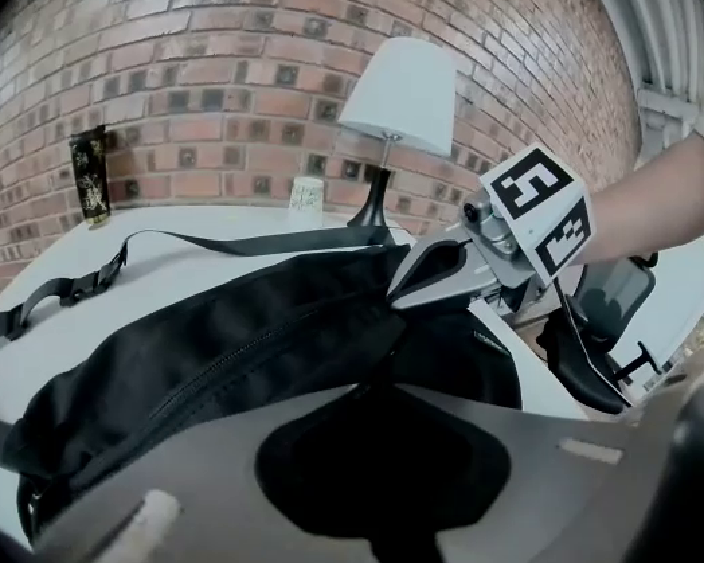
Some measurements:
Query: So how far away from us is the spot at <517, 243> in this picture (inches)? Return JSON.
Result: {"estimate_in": 4.9}
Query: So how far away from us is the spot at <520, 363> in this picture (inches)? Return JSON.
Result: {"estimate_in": 7.2}
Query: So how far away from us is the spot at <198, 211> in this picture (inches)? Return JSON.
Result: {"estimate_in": 14.5}
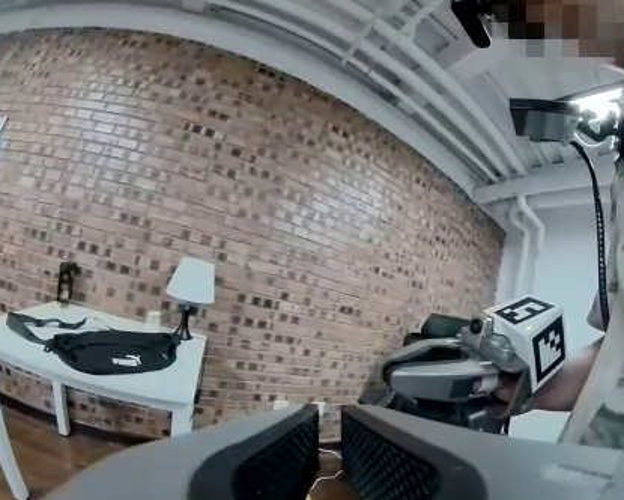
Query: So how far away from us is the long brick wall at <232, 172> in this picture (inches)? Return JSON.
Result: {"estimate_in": 45.9}
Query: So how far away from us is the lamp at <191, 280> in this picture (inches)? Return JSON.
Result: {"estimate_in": 35.2}
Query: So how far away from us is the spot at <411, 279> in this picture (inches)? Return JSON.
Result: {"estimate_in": 62.7}
